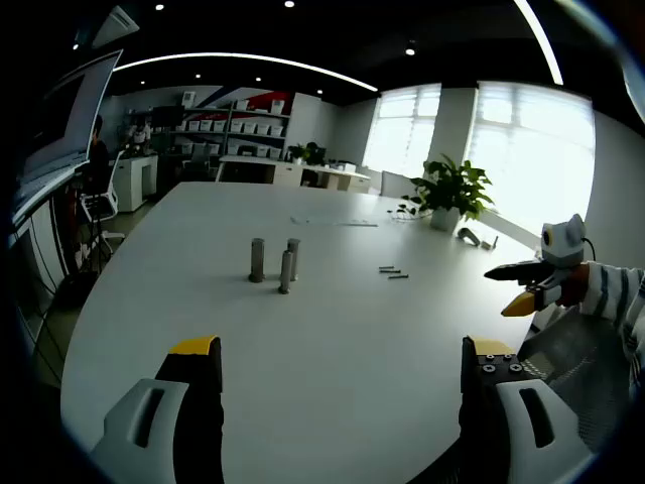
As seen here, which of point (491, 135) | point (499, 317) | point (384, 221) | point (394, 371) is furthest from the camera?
point (491, 135)

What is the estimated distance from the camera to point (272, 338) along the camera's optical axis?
0.214m

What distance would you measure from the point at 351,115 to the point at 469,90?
3.134 metres

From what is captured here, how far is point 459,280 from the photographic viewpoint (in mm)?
452

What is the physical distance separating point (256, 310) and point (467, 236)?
0.936 metres

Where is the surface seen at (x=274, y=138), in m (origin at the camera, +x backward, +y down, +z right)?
(-4.533, -2.601, -1.509)

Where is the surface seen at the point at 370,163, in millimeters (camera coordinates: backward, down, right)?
(-4056, -1665, 678)

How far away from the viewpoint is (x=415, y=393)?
17.4 cm

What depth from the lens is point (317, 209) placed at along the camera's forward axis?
29.74 inches

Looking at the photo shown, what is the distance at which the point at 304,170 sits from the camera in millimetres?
3860

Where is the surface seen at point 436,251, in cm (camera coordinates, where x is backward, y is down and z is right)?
(-61.3, 1.7, 31.2)

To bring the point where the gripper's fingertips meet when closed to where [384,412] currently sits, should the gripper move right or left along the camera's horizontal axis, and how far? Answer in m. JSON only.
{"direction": "right", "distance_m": 0.041}

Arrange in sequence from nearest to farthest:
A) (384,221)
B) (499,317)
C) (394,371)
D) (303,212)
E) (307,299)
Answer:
(394,371), (307,299), (499,317), (303,212), (384,221)

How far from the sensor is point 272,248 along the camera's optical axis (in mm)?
410

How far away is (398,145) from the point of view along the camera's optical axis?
133.16 inches

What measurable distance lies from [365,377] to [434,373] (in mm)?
90

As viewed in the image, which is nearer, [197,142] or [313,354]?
[313,354]

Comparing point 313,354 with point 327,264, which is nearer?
point 313,354

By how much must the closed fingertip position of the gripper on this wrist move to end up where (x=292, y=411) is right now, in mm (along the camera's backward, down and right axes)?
(-24, 85, -42)

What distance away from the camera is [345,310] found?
0.290 metres

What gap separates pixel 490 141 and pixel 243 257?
2.922m

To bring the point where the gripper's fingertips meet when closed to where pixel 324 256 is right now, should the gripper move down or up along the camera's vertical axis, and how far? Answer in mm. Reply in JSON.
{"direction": "up", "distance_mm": 37}

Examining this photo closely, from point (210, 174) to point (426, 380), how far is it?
5.008 meters

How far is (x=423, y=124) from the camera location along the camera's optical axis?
9.377ft

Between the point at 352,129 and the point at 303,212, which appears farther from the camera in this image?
the point at 352,129

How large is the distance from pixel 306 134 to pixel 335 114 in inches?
38.87

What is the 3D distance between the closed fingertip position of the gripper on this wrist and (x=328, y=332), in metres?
0.136
